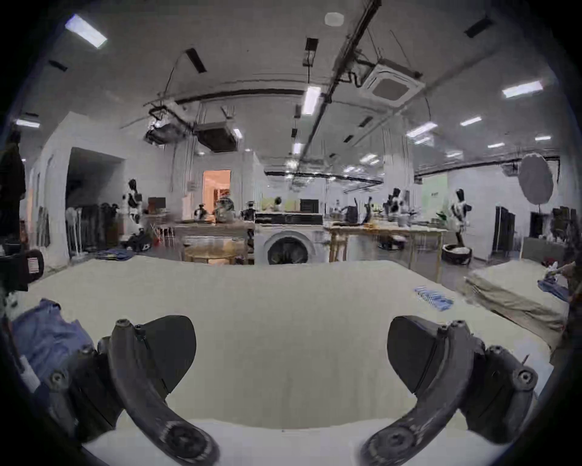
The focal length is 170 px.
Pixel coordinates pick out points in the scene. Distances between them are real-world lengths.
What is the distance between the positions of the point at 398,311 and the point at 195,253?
5.745 feet

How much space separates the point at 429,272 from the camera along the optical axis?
2.246 m

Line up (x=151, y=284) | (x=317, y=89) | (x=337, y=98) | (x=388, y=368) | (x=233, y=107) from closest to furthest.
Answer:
(x=388, y=368), (x=151, y=284), (x=317, y=89), (x=337, y=98), (x=233, y=107)

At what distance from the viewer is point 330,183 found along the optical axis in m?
8.375

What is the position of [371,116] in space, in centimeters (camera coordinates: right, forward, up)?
(356.8, 593.4, 514.3)

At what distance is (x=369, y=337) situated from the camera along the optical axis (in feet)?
1.199

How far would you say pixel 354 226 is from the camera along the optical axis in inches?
64.86

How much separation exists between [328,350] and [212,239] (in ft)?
6.200

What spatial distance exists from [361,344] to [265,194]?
837.9 cm

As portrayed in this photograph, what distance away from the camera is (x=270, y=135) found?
8.114 meters

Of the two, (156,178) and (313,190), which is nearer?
(156,178)

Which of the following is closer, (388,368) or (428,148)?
(388,368)

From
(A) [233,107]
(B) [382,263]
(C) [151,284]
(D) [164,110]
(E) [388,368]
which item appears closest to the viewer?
(E) [388,368]

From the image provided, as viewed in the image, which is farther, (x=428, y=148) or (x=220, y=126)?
(x=428, y=148)

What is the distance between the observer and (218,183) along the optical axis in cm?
615.2

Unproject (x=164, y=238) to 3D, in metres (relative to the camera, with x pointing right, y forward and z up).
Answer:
(-3.345, 3.772, -0.156)

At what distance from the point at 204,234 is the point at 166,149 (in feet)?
19.733

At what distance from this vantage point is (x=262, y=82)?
3.421m

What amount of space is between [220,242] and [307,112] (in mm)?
3902

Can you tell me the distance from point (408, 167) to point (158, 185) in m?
9.355

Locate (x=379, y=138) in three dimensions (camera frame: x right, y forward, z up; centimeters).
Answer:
(410.7, 653.0, 437.1)

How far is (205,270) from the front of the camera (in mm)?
812

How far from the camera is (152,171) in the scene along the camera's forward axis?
167.95 inches
